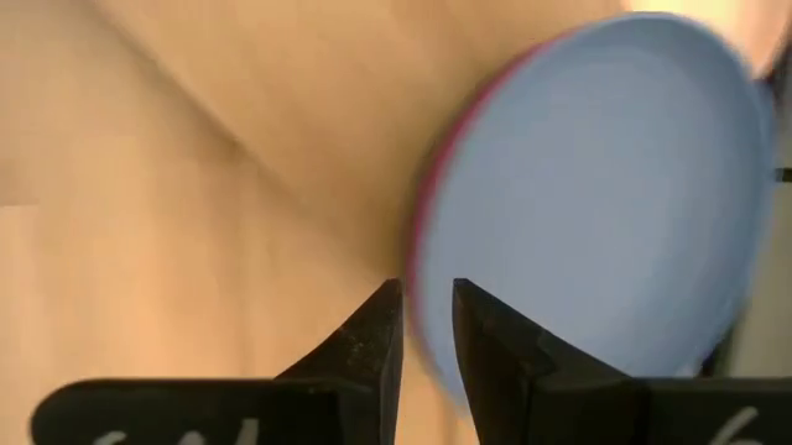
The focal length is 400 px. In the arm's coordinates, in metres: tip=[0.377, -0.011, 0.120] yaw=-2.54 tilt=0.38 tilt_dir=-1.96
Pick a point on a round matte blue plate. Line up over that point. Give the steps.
Round matte blue plate: pixel (594, 199)
Going straight down, the gripper lands at: (360, 238)
Error right in the image ≈ 0.123 m
Error up in the image ≈ 0.015 m
Image right, in the arm's axes = (cos(yaw), sin(yaw)) = (cos(-2.54), sin(-2.54)) = (-0.824, -0.566)
Image up, in the arm's axes = (-sin(yaw), cos(yaw)) = (0.566, -0.824)
Move = error right × image right + error up × image up = 0.123 × (-0.824, -0.566) + 0.015 × (0.566, -0.824) = (-0.093, -0.082) m
New position = tip + move = (0.377, -0.011) + (-0.093, -0.082) = (0.284, -0.093) m
Distance to move = √((-0.093)² + (-0.082)²) = 0.124 m
Lined up before the move (within 0.02 m)? 0.124 ≥ 0.02, so no
